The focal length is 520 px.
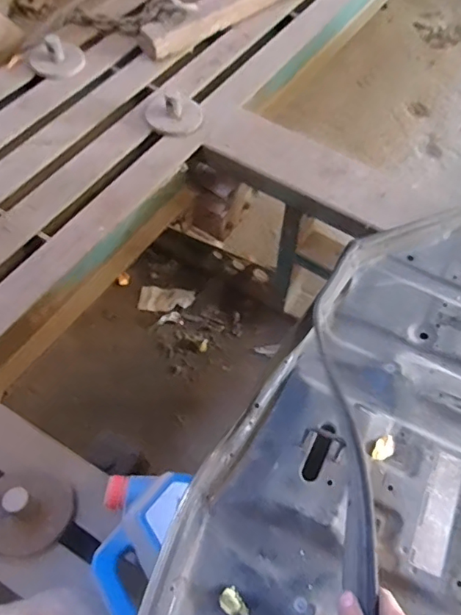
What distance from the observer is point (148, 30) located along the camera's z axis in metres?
1.460

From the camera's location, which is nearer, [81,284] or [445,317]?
[445,317]

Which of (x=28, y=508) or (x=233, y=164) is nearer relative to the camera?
(x=28, y=508)

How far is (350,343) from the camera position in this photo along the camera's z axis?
790 millimetres

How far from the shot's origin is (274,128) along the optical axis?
1307mm

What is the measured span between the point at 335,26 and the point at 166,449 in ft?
4.508

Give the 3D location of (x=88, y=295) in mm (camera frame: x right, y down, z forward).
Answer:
(-308, -23, 1179)

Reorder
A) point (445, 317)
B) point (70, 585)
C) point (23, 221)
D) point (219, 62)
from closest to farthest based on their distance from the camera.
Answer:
point (70, 585) < point (445, 317) < point (23, 221) < point (219, 62)

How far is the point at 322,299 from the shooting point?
0.805m

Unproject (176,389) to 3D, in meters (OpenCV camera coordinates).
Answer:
(-0.155, 0.241, 1.525)

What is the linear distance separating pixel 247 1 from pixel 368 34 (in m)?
1.202

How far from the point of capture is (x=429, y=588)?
0.580 meters

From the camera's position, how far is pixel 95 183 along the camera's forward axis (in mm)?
1201

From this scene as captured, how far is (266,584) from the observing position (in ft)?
1.888

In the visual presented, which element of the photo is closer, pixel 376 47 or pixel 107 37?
pixel 107 37

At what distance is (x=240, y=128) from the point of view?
4.247ft

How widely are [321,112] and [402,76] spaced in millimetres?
525

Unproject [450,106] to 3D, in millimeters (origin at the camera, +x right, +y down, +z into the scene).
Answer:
(981, -885, 2335)

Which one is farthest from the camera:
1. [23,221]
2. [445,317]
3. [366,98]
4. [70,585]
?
[366,98]

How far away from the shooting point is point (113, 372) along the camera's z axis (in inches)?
60.80

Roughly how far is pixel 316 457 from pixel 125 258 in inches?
29.51

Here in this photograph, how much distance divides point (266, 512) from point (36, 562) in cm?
36.5

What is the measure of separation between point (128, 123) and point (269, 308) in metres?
0.658
